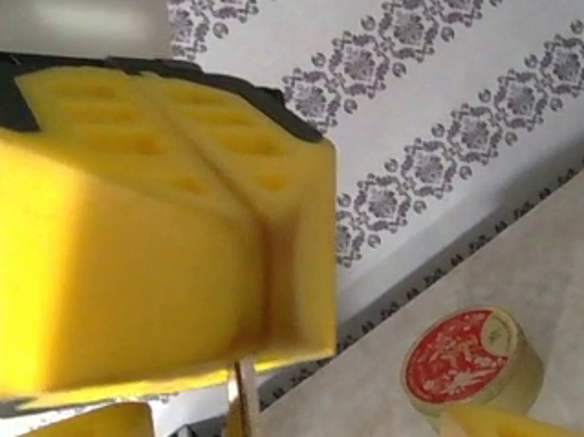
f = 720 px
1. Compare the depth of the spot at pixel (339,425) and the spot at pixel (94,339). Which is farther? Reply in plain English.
Between the spot at pixel (94,339) and the spot at pixel (339,425), the one that lies farther from the camera is the spot at pixel (339,425).
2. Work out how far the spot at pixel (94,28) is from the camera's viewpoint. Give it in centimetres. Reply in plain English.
The spot at pixel (94,28) appears at a camera distance of 14.8 cm.
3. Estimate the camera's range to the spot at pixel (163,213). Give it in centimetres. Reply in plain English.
The image puts the spot at pixel (163,213) at a depth of 7.9 cm.
